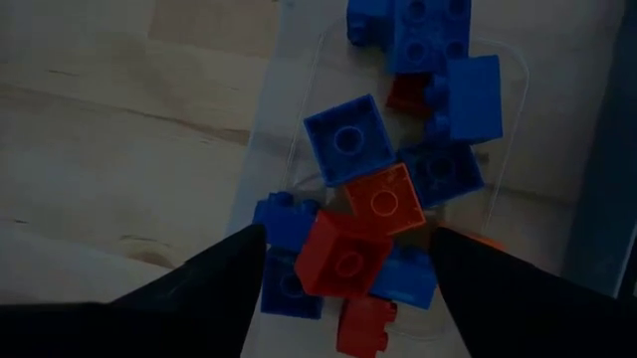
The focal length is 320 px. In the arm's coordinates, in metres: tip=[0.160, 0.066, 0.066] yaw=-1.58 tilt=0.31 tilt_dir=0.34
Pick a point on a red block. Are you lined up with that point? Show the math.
Red block: at (345, 250)
Going straight down, the gripper lands at: (353, 217)
Gap right in the picture ≈ -0.003 m
Gap up in the picture ≈ -0.012 m
Picture right, in the arm's axes = (cos(yaw), sin(yaw)) = (cos(-1.58), sin(-1.58)) = (-0.009, -1.000)
Picture up, in the arm's axes = (-sin(yaw), cos(yaw)) = (1.000, -0.009)
Move = gap right × picture right + gap up × picture up = -0.003 × (-0.009, -1.000) + (-0.012) × (1.000, -0.009) = (-0.012, 0.003) m
New position = tip + move = (0.160, 0.066) + (-0.012, 0.003) = (0.148, 0.069) m
Distance to move = √((-0.012)² + 0.003²) = 0.012 m
Lined up (within 0.02 m)? 0.012 < 0.02, so yes
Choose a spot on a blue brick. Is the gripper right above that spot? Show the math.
Blue brick: at (345, 128)
Going straight down, the gripper lands at: (353, 217)
Gap right in the picture ≈ -0.003 m
Gap up in the picture ≈ 0.039 m
Picture right, in the arm's axes = (cos(yaw), sin(yaw)) = (cos(-1.58), sin(-1.58)) = (-0.009, -1.000)
Picture up, in the arm's axes = (-sin(yaw), cos(yaw)) = (1.000, -0.009)
Move = gap right × picture right + gap up × picture up = -0.003 × (-0.009, -1.000) + 0.039 × (1.000, -0.009) = (0.039, 0.003) m
New position = tip + move = (0.160, 0.066) + (0.039, 0.003) = (0.199, 0.069) m
Distance to move = √(0.039² + 0.003²) = 0.039 m
Lined up (within 0.02 m)? 0.039 ≥ 0.02, so no
